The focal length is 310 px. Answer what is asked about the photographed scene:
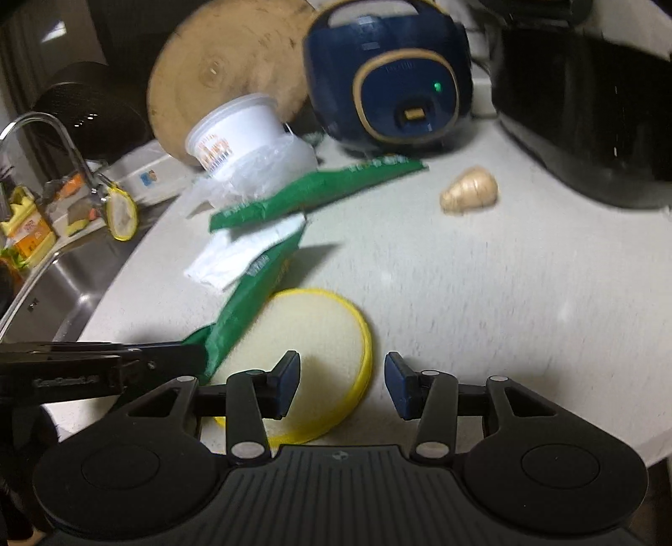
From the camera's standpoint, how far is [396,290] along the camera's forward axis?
218mm

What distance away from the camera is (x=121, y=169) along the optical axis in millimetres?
615

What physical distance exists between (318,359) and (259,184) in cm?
23.0

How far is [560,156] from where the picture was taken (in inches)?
9.01

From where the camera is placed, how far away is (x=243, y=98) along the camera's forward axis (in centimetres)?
32.4

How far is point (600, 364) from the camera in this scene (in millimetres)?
134

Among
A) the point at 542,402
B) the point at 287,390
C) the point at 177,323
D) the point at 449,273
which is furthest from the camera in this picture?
the point at 177,323

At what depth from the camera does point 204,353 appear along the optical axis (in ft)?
0.620

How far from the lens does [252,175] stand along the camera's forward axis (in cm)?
31.6

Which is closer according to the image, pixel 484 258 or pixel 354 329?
pixel 354 329

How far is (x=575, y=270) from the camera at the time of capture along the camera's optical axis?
0.185 m

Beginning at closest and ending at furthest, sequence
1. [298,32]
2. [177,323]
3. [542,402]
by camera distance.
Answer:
1. [542,402]
2. [177,323]
3. [298,32]

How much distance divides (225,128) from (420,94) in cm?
22.9

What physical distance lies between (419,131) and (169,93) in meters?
0.495

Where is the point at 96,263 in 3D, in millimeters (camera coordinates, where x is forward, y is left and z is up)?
(690, 693, 62)

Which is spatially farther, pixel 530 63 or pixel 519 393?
pixel 530 63

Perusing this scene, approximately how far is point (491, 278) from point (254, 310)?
0.168m

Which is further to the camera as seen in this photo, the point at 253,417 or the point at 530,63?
the point at 530,63

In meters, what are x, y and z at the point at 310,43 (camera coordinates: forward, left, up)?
(0.283, 0.036, 0.281)

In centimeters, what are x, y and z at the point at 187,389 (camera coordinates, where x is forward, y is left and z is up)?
(8.0, 4.5, -3.0)

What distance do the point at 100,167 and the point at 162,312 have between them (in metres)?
0.692

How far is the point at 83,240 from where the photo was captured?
65.1 centimetres
